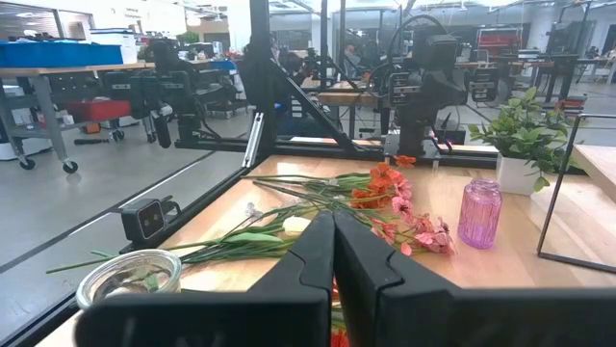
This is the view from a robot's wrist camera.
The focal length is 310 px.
Query: Along whichever side is longest, how long is the purple vase at <482, 200>, in millimetres? Tell me briefly.
Result: close to 94mm
